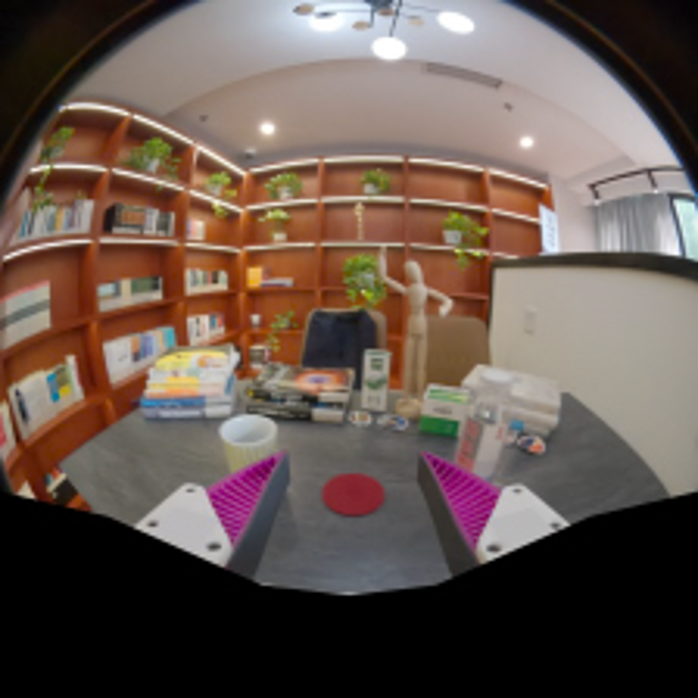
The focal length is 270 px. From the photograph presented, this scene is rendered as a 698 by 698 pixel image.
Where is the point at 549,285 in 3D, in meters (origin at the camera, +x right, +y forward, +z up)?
(0.709, 0.755, 0.222)

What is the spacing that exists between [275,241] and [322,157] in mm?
963

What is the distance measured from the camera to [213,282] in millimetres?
2292

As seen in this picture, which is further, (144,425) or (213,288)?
(213,288)

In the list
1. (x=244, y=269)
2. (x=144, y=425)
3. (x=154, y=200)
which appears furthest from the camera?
(x=244, y=269)

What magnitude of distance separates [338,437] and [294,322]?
7.998 ft

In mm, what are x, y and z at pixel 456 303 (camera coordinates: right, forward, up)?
(1034, 2505, 427)

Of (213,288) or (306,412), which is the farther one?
(213,288)

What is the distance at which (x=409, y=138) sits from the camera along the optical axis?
1886mm

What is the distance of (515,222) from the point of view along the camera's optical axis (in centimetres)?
215.5

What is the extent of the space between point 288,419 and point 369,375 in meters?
0.197

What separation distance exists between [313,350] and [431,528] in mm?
984

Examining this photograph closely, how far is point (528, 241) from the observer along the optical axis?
218.0cm

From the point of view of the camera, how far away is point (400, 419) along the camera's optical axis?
564mm

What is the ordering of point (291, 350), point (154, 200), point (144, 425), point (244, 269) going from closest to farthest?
point (144, 425) < point (154, 200) < point (244, 269) < point (291, 350)

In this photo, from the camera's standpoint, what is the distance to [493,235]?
7.328 ft

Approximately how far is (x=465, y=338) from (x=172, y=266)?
78.49 inches

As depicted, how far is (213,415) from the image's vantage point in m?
0.526

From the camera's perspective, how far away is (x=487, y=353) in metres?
1.158

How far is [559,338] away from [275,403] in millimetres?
880

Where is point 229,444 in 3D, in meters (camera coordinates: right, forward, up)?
(-0.152, 0.301, -0.121)

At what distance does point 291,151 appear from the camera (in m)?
2.175

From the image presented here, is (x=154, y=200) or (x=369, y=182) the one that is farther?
(x=369, y=182)
